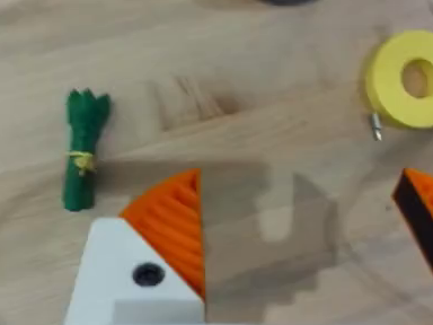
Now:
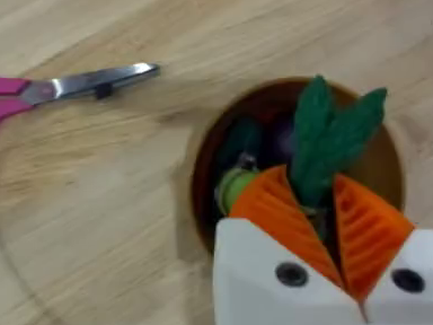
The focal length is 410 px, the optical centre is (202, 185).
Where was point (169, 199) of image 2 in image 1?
out of view
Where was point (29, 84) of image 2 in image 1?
out of view
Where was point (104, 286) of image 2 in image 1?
[128, 6]
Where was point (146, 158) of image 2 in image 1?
out of view
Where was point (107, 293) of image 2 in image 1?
[129, 13]
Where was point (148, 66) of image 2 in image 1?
out of view
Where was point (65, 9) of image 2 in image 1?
out of view
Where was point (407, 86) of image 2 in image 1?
out of view
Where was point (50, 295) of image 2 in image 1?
[80, 0]
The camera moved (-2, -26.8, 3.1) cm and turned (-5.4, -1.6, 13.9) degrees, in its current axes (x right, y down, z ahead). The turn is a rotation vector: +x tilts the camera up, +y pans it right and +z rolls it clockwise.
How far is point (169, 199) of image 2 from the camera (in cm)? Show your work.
Match in image 1: out of view, so can't triangulate
Estimated depth: about 35.3 cm
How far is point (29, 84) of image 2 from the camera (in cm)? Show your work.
Match in image 1: out of view, so can't triangulate
Estimated depth: about 34.8 cm
